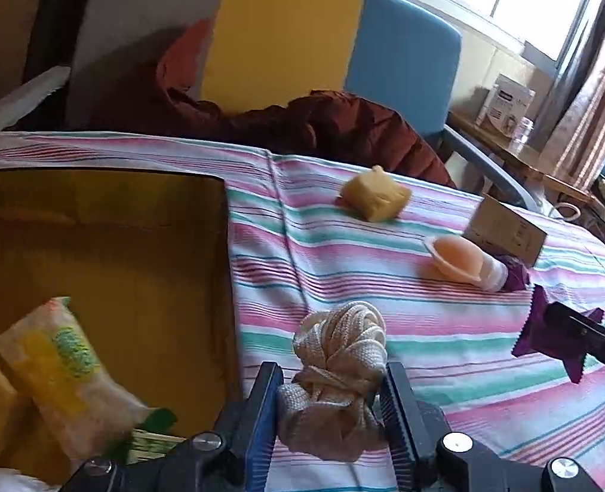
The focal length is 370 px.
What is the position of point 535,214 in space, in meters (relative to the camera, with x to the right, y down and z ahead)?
(0.484, -0.074, 0.655)

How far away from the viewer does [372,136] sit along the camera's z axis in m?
0.674

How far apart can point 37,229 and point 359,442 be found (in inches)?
11.73

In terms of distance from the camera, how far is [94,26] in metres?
0.732

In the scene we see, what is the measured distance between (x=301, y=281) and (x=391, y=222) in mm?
174

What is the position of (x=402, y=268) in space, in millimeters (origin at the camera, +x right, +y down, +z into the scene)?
(95, 21, 340)

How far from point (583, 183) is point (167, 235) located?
197.0cm

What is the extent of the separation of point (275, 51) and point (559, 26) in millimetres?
1545

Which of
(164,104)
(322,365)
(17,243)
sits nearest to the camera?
(322,365)

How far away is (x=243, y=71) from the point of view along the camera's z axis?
0.884 metres

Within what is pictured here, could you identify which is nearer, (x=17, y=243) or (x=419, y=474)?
(x=419, y=474)

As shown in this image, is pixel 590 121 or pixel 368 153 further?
pixel 590 121

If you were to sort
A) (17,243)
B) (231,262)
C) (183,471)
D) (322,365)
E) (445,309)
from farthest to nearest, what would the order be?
(445,309)
(17,243)
(231,262)
(322,365)
(183,471)

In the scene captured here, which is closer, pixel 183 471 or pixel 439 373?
pixel 183 471

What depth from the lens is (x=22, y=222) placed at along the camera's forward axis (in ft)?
0.835

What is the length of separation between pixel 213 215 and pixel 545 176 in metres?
1.149

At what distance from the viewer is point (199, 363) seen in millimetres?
203

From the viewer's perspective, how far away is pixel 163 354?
202mm

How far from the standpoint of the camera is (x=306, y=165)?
47.2 cm

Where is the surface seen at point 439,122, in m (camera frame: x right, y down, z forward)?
(0.434, -0.408, 1.084)

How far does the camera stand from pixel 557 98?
141.7 cm

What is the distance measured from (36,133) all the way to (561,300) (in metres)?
0.740

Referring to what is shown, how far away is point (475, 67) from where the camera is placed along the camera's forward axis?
4.314 feet
